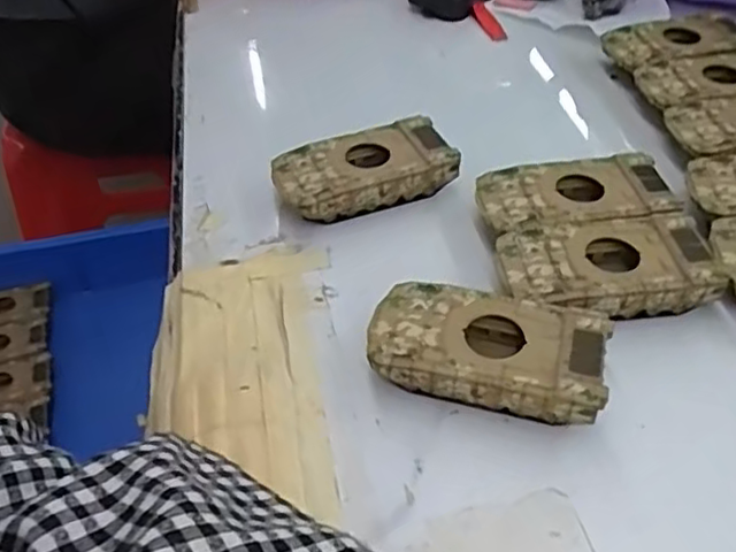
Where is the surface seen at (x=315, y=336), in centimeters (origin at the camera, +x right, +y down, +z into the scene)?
(-2.4, 2.8, 33.8)

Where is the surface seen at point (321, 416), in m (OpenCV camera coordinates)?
(-0.019, 0.059, 0.306)

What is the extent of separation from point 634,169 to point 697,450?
0.16m

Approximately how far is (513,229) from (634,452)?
11.9cm

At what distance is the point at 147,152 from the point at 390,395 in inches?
29.48

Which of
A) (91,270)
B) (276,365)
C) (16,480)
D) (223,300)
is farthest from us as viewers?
(91,270)

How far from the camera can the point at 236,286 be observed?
364mm

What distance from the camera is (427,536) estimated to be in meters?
0.27

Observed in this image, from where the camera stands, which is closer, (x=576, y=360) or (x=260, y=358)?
(x=576, y=360)

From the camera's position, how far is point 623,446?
0.960 ft

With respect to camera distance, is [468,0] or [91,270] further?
[91,270]

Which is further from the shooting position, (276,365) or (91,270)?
(91,270)

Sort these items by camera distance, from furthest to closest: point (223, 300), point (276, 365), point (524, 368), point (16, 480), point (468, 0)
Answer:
point (468, 0) → point (223, 300) → point (276, 365) → point (524, 368) → point (16, 480)

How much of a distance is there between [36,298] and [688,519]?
658 mm

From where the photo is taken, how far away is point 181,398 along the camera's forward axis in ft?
1.03

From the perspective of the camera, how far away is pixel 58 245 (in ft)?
2.39

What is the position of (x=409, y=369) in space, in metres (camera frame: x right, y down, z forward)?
(0.017, 0.038, 0.296)

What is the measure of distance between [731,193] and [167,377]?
29.3 cm

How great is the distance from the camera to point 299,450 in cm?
28.8

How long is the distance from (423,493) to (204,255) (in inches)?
6.80

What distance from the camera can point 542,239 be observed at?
349mm

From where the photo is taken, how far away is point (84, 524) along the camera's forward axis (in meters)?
0.21

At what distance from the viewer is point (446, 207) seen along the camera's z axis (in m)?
0.40
